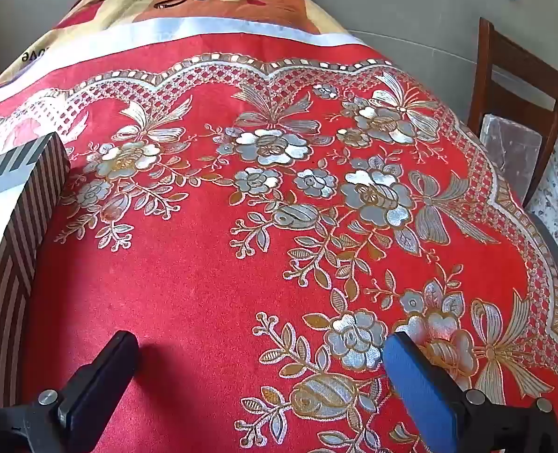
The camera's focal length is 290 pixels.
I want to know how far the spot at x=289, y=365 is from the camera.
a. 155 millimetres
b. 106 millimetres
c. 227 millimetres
b
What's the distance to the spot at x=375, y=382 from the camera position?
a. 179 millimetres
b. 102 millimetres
b
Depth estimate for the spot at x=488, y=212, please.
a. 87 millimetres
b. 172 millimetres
b
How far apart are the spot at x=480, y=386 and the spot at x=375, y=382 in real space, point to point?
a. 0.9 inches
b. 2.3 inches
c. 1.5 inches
b
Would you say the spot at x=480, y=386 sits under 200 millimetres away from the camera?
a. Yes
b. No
a
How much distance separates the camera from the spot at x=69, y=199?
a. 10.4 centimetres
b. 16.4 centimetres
b
